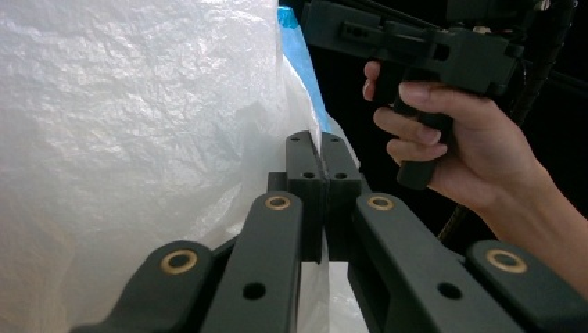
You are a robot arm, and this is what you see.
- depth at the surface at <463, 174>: 8.1 inches.
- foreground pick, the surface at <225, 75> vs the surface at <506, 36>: The surface at <225, 75>.
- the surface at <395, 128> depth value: 8.3 inches.
